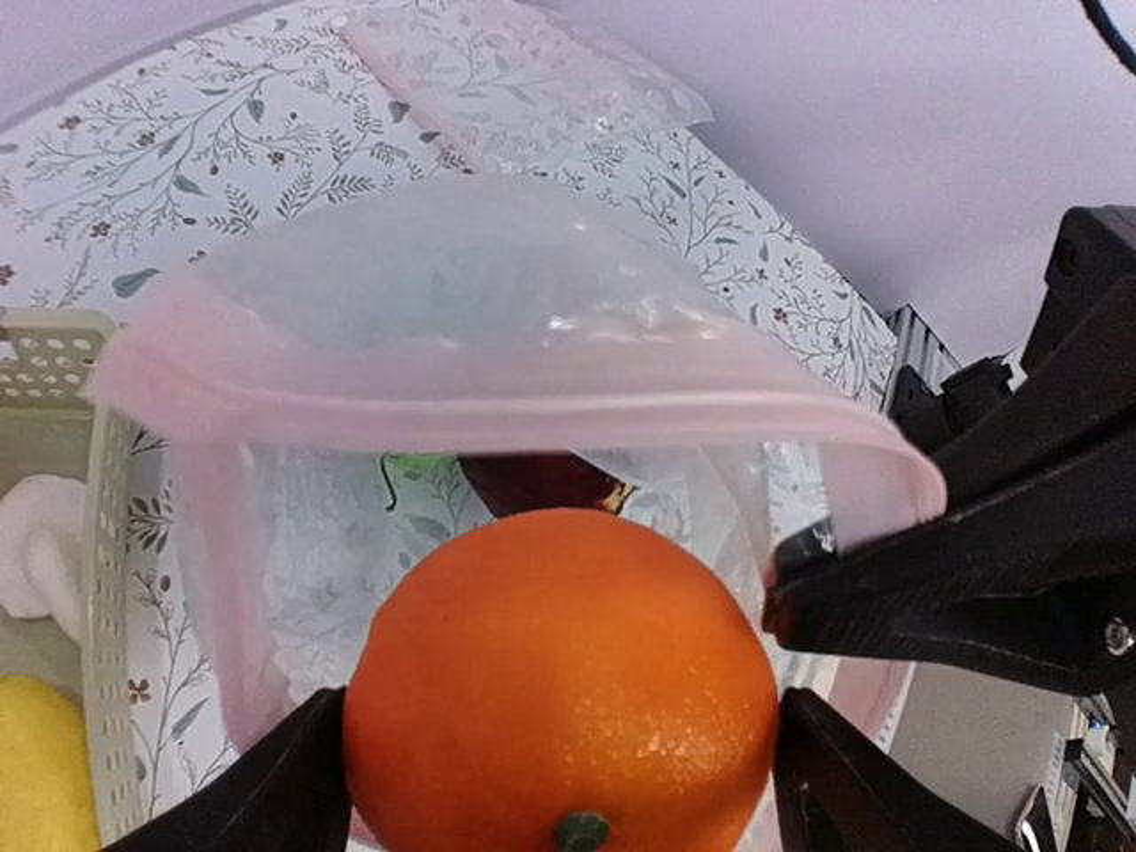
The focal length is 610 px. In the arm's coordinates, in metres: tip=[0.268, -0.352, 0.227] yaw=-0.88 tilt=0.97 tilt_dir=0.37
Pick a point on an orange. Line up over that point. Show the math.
Orange: pixel (560, 684)
Where the gripper would land: (564, 724)
Error right in the picture ≈ -0.013 m
Error up in the picture ≈ 0.007 m
Picture right, in the arm's axes = (cos(yaw), sin(yaw)) = (cos(-0.88), sin(-0.88)) = (0.637, -0.771)
Picture up, in the arm's axes = (-sin(yaw), cos(yaw)) = (0.771, 0.637)
Move = error right × picture right + error up × picture up = -0.013 × (0.637, -0.771) + 0.007 × (0.771, 0.637) = (-0.003, 0.014) m
Target = tip + move = (0.268, -0.352) + (-0.003, 0.014) = (0.265, -0.338) m
Distance to move = √((-0.003)² + 0.014²) = 0.014 m
Lined up before the move (within 0.02 m)? 0.014 < 0.02, so yes
